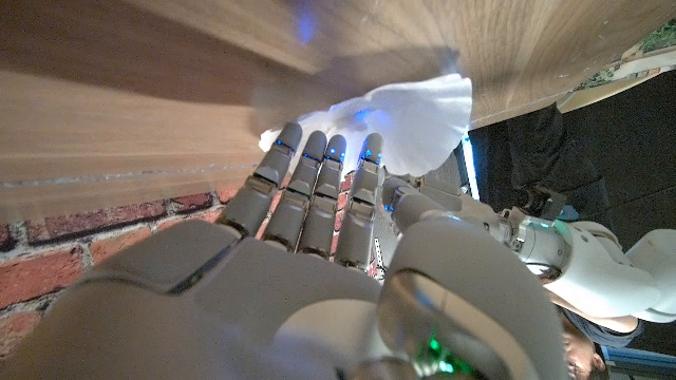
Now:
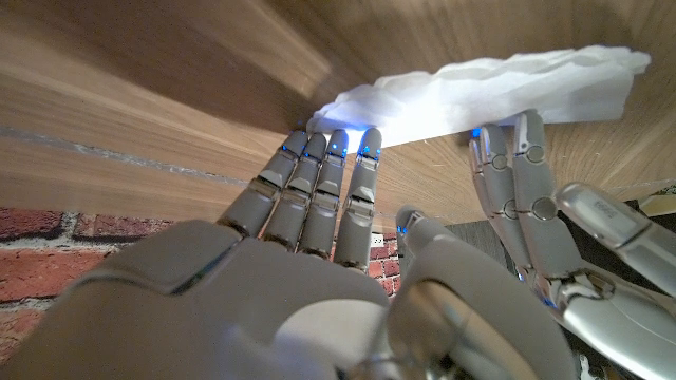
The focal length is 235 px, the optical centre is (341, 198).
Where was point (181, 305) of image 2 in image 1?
on the gripper
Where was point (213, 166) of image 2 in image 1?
[142, 166]
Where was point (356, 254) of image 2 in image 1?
on the gripper
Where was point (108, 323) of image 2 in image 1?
on the gripper
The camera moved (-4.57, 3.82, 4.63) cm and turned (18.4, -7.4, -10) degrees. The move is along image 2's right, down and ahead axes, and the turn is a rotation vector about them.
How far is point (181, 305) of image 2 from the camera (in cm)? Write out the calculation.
Match in image 1: it moves with the camera, so can't triangulate
Depth ≈ 5.1 cm
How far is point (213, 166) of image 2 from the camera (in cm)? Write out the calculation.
Match in image 1: (142, 166)
Lens distortion: small
Without the rotation = (142, 166) rotated by (-18.4, 7.4, 10) degrees = (192, 213)
Parallax in y = 213 − 166 = 47 px
Pixels from centre = 213 − 198 = 15 px
Depth = (focal length × move down − pixels from centre × move ahead) / parallax = (235 × 3.82 − 15 × 4.63) / 47 = (897.7 − 69.45) / 47 = 828.25 / 47 = 17.6 cm
